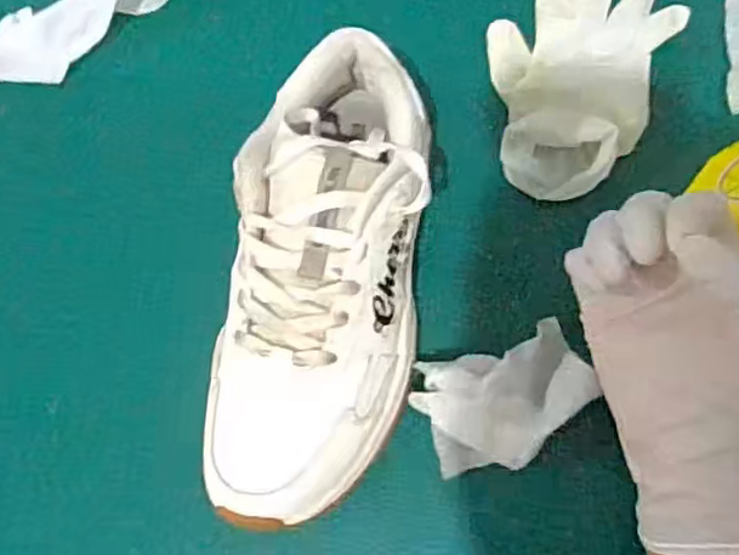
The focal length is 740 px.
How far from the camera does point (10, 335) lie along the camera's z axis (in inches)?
18.12

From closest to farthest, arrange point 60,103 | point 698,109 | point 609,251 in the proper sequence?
point 609,251 < point 698,109 < point 60,103

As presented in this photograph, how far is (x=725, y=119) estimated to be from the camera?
0.433m

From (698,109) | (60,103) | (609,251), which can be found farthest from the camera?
(60,103)

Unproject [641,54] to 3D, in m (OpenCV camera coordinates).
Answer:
(0.182, -0.150, 0.465)

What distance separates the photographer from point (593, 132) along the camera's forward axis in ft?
1.416

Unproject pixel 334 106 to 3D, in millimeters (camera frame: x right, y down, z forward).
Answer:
(-21, -106, 440)

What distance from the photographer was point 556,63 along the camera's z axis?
469mm

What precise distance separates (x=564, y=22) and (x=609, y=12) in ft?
0.108

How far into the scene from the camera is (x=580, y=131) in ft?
1.432

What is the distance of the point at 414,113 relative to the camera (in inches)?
15.01

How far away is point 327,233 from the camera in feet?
1.191

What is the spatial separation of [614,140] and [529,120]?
0.054 meters

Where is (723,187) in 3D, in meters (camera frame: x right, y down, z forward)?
(0.208, -0.053, 0.414)

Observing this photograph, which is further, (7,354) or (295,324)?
(7,354)

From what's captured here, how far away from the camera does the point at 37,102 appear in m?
0.501

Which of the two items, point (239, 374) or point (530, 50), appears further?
point (530, 50)

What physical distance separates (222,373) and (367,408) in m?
0.073

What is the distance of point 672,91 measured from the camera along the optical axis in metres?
0.453

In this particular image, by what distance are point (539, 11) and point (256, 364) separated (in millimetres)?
303

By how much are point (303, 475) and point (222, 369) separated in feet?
0.210

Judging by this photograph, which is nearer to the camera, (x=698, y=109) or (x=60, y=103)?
(x=698, y=109)

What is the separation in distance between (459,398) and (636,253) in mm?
124
